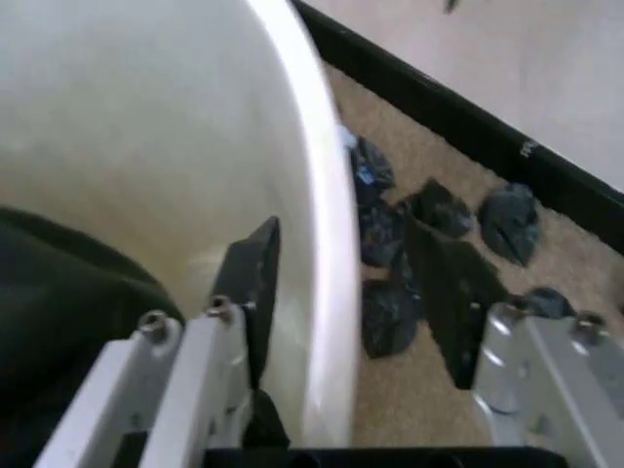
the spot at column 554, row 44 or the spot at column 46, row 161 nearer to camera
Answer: the spot at column 46, row 161
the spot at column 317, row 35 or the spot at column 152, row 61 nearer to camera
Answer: the spot at column 152, row 61
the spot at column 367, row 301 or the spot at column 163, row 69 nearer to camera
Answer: the spot at column 163, row 69
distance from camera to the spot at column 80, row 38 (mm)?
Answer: 171 mm
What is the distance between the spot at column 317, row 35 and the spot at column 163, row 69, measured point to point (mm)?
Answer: 281 mm
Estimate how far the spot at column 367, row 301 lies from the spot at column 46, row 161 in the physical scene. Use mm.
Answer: 279 mm
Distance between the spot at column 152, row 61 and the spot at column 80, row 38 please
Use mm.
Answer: 38 mm
